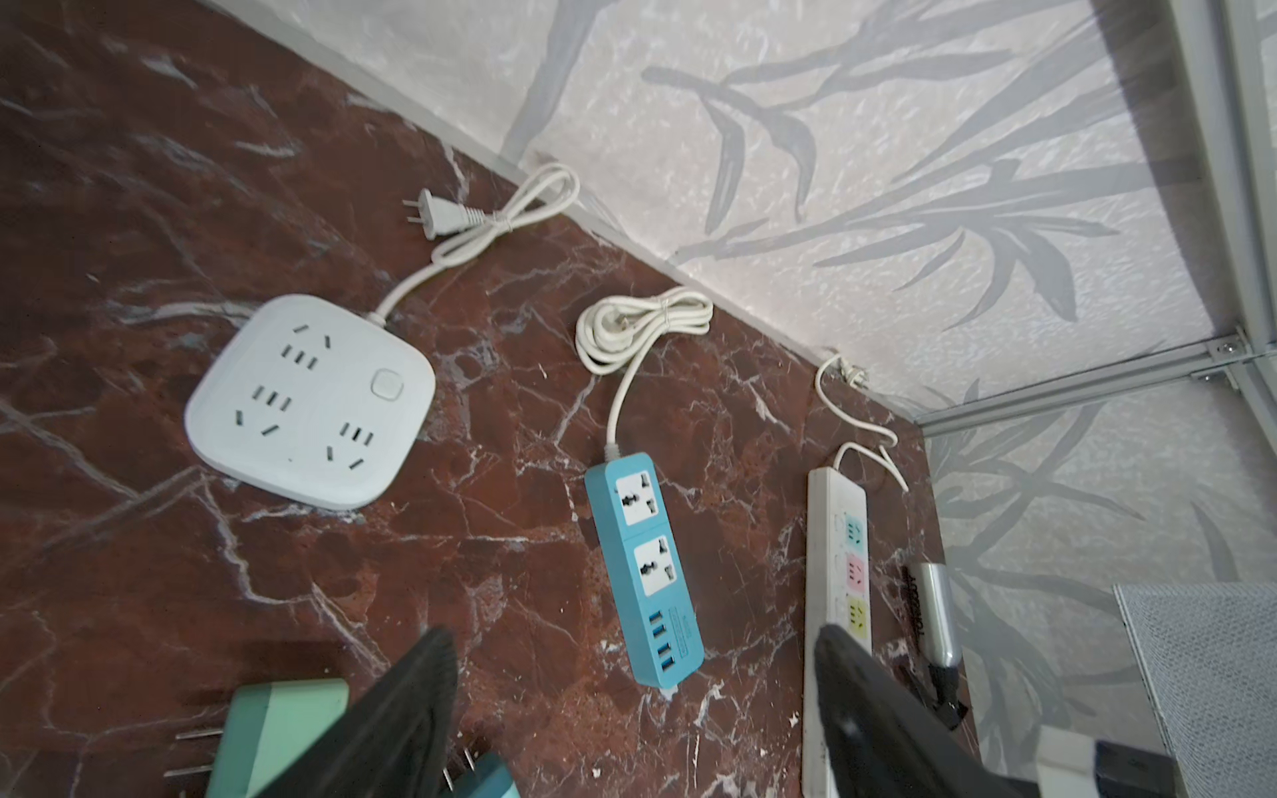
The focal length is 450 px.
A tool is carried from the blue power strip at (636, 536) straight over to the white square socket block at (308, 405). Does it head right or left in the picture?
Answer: left
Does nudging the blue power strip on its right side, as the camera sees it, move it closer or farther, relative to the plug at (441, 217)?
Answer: closer
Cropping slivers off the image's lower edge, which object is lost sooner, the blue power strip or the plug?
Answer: the blue power strip
